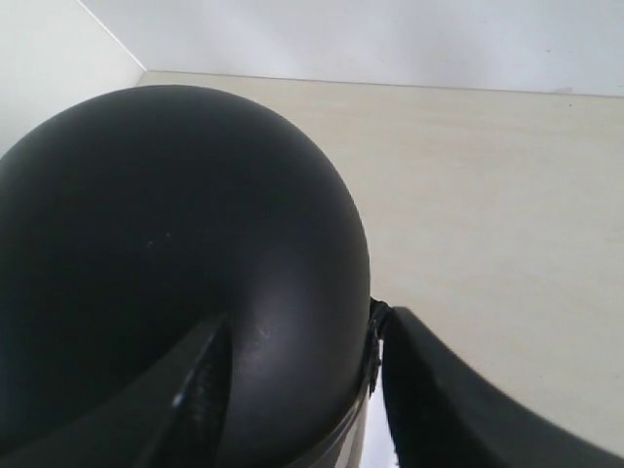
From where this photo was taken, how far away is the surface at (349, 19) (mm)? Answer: Approximately 648mm.
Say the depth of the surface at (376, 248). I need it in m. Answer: Approximately 0.596m.
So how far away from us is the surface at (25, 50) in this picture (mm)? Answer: Approximately 848mm.
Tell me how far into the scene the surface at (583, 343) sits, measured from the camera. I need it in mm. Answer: Approximately 444mm.
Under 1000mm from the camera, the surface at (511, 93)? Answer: Yep.
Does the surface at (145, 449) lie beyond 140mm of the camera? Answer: Nope.
